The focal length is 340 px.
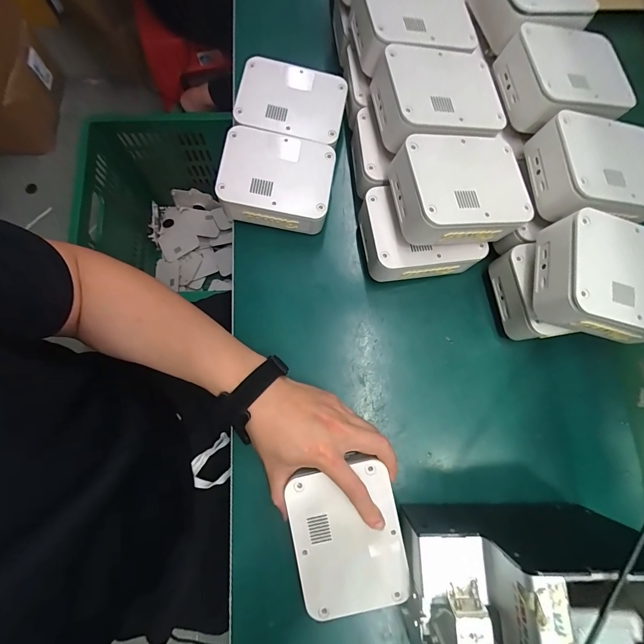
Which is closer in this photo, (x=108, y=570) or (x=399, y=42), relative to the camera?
(x=399, y=42)

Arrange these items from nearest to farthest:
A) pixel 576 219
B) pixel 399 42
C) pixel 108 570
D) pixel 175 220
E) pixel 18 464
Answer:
pixel 18 464, pixel 576 219, pixel 399 42, pixel 108 570, pixel 175 220

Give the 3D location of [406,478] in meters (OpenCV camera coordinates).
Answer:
(0.092, 0.169, 0.368)

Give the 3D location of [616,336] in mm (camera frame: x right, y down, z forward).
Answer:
(279, 14, 323)

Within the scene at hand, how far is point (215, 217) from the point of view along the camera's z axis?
1.105 m

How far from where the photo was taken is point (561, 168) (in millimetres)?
314

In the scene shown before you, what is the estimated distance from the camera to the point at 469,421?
1.241 feet

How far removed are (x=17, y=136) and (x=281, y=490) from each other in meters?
1.464

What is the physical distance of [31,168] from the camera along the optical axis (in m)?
1.223

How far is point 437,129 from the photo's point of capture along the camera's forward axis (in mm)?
334

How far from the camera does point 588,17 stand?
1.174 feet

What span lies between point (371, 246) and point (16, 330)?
328mm

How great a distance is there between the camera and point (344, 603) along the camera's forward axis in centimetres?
30.6

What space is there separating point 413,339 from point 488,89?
11.03 inches

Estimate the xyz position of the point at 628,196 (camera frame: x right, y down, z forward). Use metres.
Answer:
(0.285, -0.116, 0.316)

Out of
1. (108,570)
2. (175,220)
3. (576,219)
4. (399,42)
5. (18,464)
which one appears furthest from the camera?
(175,220)

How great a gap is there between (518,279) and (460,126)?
16.5 cm

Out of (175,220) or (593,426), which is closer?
(593,426)

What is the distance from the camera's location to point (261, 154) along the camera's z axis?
0.394m

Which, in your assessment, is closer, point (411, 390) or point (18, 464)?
point (18, 464)

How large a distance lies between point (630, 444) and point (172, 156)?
1118 millimetres

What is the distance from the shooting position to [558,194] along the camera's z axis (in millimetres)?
320

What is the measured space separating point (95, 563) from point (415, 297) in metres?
0.481
